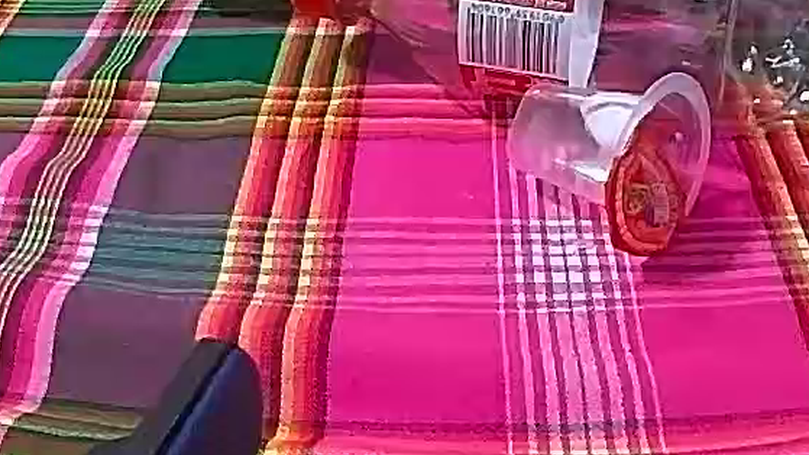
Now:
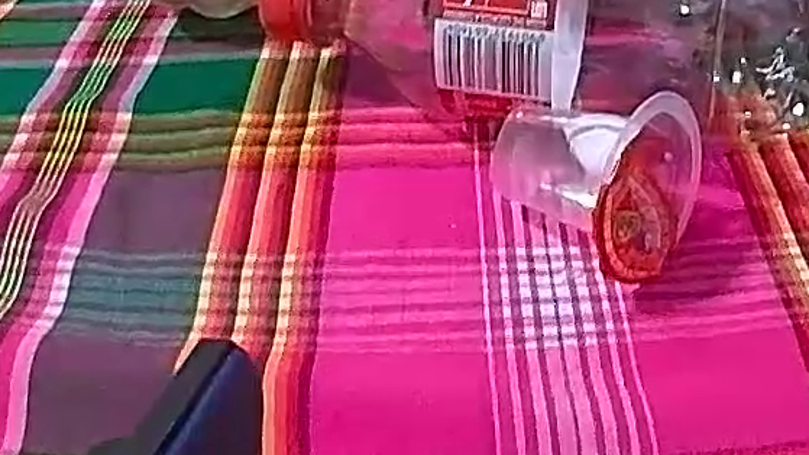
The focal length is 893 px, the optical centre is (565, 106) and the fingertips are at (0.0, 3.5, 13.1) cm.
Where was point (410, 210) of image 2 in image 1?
[429, 180]
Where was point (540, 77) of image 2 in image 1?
[559, 57]
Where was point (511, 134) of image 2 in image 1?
[528, 110]
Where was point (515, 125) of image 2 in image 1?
[533, 102]
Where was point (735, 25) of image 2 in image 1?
[747, 15]
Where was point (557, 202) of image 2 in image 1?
[571, 176]
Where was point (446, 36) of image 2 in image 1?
[470, 15]
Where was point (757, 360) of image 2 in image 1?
[759, 332]
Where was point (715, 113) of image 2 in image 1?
[725, 98]
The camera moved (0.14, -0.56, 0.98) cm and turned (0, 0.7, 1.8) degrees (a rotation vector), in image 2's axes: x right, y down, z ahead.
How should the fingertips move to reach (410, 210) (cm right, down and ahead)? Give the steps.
Same point in image 1: (429, 180)
Lens distortion: small
Corrected for the turn = (429, 180) rotated by (0, -0.7, -1.8) degrees = (420, 185)
Disparity in y = 185 - 210 = -25 px
Pixels from centre = 185 - 106 = 79 px
Depth = (focal length · move down - pixels from centre · move ahead) / disparity = (893 · (-0.56) - 79 · 0.98) / (-25) = (-500.08 - 77.42) / (-25) = -577.5 / (-25) = 23.1 cm
Right of the camera = (x - centre x) · depth / focal length = (410 - 565) · 23.1 / 893 = -4.0 cm
Down from the camera = (y - centre y) · depth / focal length = (210 - 106) · 23.1 / 893 = 2.7 cm
From the fingertips = (right, down, depth) - fingertips = (-4.0, 2.7, 23.1) - (0.0, 3.5, 13.1) = (-4.0, -0.8, 10.0) cm
Between the fingers? no
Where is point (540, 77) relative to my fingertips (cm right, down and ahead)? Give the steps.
Same point in image 1: (559, 57)
Lens distortion: small
Corrected for the turn = (559, 57) rotated by (0, -0.7, -1.8) degrees = (547, 57)
Disparity in y = 57 - 77 = -20 px
Pixels from centre = 57 - 106 = -49 px
Depth = (focal length · move down - pixels from centre · move ahead) / disparity = (893 · (-0.56) - (-49) · 0.98) / (-20) = (-500.08 - (-48.02)) / (-20) = -452.06 / (-20) = 22.6 cm
Right of the camera = (x - centre x) · depth / focal length = (540 - 565) · 22.6 / 893 = -0.6 cm
Down from the camera = (y - centre y) · depth / focal length = (77 - 106) · 22.6 / 893 = -0.7 cm
From the fingertips = (right, down, depth) - fingertips = (-0.6, -0.7, 22.6) - (0.0, 3.5, 13.1) = (-0.6, -4.2, 9.5) cm
Between the fingers? no
